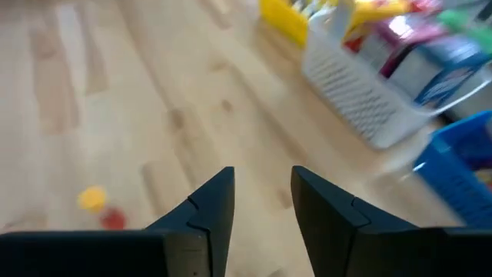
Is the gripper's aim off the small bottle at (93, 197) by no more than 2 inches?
No.
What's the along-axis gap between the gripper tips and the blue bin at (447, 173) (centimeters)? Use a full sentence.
The remaining forward travel before the fingers are even with the blue bin at (447, 173) is 14 centimeters.
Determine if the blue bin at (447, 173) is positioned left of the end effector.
No.
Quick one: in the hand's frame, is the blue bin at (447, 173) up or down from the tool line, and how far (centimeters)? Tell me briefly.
Shift 7 centimeters down.
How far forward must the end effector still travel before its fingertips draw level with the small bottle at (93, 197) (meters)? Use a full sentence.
The small bottle at (93, 197) lies ahead of the gripper tips, along the gripper axis, by 0.06 meters.
